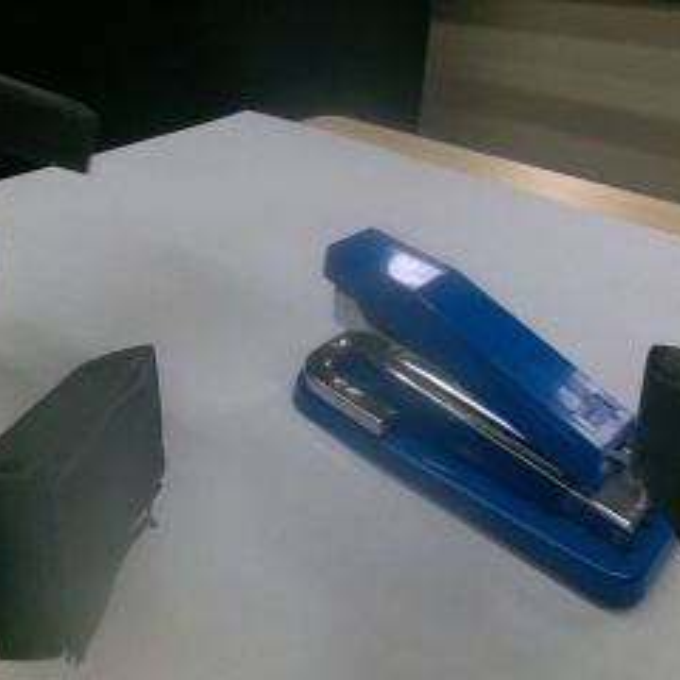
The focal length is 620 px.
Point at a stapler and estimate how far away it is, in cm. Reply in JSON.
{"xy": [440, 389], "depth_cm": 19.9}
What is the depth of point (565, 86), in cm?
136.9
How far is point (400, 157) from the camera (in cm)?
45.2
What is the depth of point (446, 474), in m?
0.191
